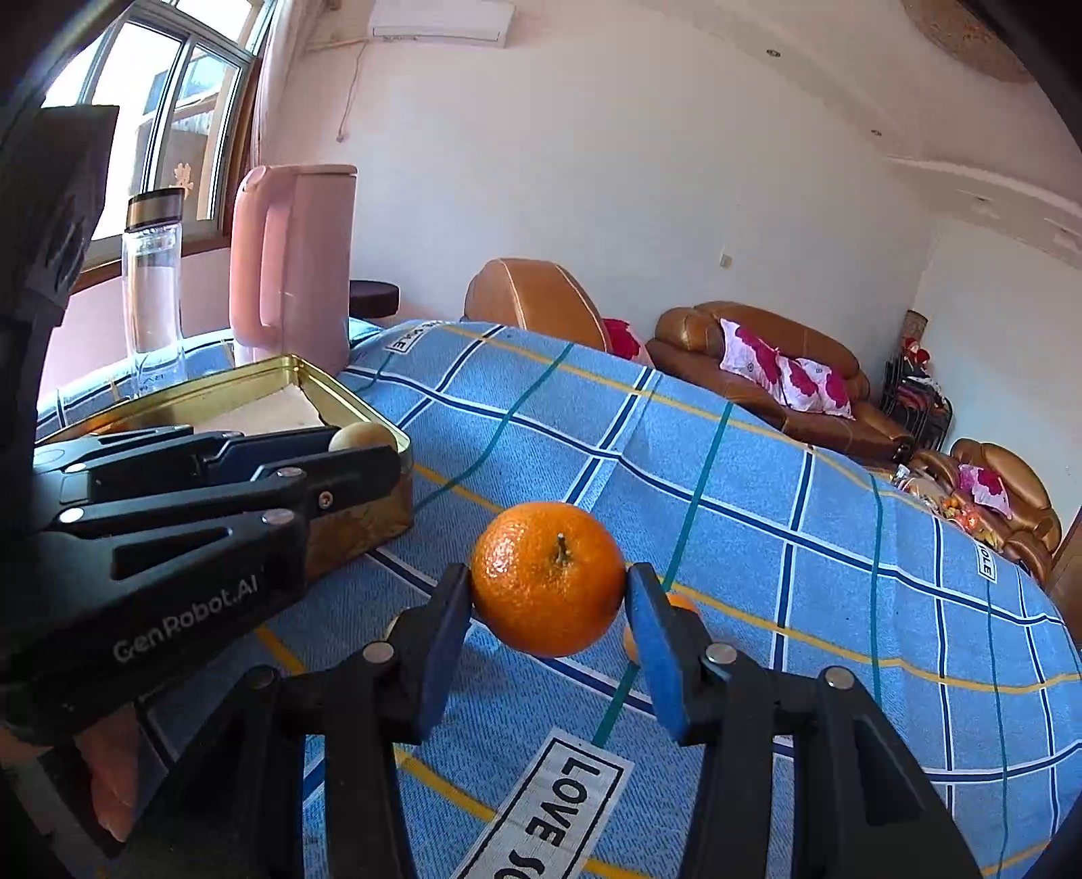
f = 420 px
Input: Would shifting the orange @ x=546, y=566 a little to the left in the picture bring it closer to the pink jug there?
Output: yes
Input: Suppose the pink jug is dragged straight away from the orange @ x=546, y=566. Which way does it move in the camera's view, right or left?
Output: left
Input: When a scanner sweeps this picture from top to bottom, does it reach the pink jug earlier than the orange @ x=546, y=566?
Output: yes
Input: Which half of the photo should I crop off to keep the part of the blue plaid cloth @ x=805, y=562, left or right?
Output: left
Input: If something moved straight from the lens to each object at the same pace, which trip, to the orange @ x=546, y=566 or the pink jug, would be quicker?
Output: the orange
